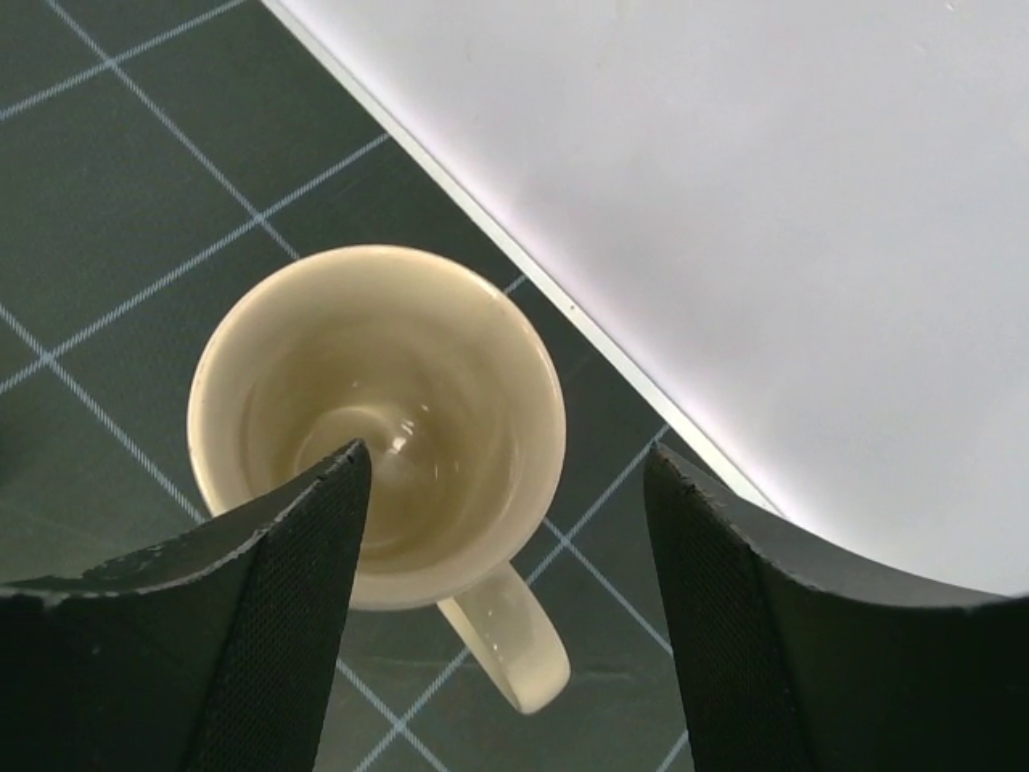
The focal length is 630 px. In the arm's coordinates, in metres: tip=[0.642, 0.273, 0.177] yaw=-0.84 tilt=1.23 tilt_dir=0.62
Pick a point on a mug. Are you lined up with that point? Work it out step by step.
Mug: pixel (388, 346)
Where the gripper would land if it went straight down: (420, 525)
Gap right in the image ≈ -0.025 m
Gap up in the image ≈ 0.045 m
Image right, in the arm's axes = (cos(yaw), sin(yaw)) = (cos(-0.84), sin(-0.84)) = (0.667, -0.745)
Image up, in the arm's axes = (-sin(yaw), cos(yaw)) = (0.745, 0.667)
Move = gap right × image right + gap up × image up = -0.025 × (0.667, -0.745) + 0.045 × (0.745, 0.667) = (0.017, 0.049) m
Goal = tip + move = (0.642, 0.273) + (0.017, 0.049) = (0.659, 0.322) m
Length of the move = √(0.017² + 0.049²) = 0.052 m
Lined up (within 0.02 m)? 0.052 ≥ 0.02, so no
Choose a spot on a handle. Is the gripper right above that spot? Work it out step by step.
Handle: pixel (499, 618)
Where the gripper would land if it went straight down: (420, 525)
Gap right in the image ≈ 0.008 m
Gap up in the image ≈ -0.036 m
Image right, in the arm's axes = (cos(yaw), sin(yaw)) = (cos(-0.84), sin(-0.84)) = (0.667, -0.745)
Image up, in the arm's axes = (-sin(yaw), cos(yaw)) = (0.745, 0.667)
Move = gap right × image right + gap up × image up = 0.008 × (0.667, -0.745) + (-0.036) × (0.745, 0.667) = (-0.021, -0.030) m
Goal = tip + move = (0.642, 0.273) + (-0.021, -0.030) = (0.621, 0.243) m
Length of the move = √((-0.021)² + (-0.030)²) = 0.037 m
Lined up (within 0.02 m)? 0.037 ≥ 0.02, so no
